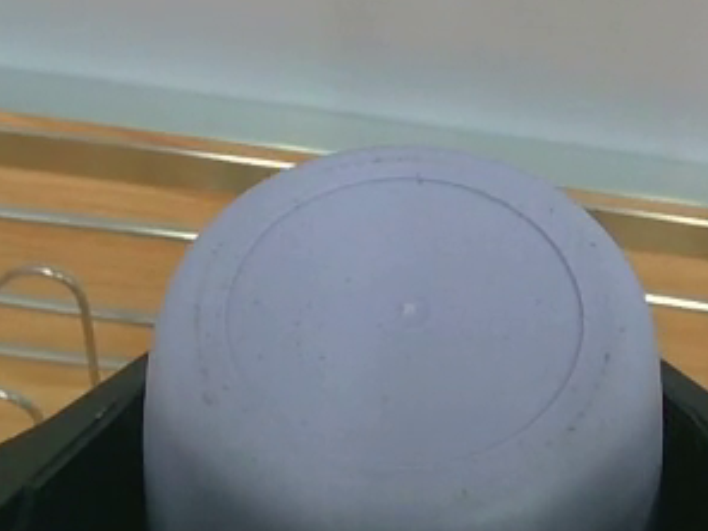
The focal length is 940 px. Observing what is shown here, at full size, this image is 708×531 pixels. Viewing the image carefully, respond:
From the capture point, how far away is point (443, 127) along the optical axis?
37.5 centimetres

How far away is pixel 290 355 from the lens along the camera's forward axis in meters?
0.098

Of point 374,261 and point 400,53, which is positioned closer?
point 374,261

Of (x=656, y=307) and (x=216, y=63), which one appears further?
(x=216, y=63)

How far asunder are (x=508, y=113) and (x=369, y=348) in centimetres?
28.5

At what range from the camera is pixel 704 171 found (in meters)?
0.366

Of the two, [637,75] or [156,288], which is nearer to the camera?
[156,288]

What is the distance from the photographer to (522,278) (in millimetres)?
104

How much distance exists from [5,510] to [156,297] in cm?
23.4

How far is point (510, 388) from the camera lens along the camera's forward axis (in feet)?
0.314

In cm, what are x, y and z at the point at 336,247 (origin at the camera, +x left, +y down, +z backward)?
(0.2, -0.2, -10.6)

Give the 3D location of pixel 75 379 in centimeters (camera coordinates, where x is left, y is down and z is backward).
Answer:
(8.8, 3.6, -30.2)

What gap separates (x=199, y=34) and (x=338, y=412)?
0.291m

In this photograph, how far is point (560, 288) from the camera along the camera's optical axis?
0.104m

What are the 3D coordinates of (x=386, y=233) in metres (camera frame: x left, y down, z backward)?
(-0.004, -0.004, -0.107)

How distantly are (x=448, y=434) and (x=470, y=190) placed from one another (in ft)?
0.104

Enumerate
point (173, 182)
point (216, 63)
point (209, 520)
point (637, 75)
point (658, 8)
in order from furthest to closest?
1. point (216, 63)
2. point (637, 75)
3. point (658, 8)
4. point (173, 182)
5. point (209, 520)

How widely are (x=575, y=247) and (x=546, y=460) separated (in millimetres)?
27

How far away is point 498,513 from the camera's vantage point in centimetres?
9.0

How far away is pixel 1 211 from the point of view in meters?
0.332

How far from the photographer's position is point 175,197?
342mm

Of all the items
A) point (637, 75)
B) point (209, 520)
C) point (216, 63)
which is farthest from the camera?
point (216, 63)

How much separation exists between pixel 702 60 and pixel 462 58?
3.45 inches
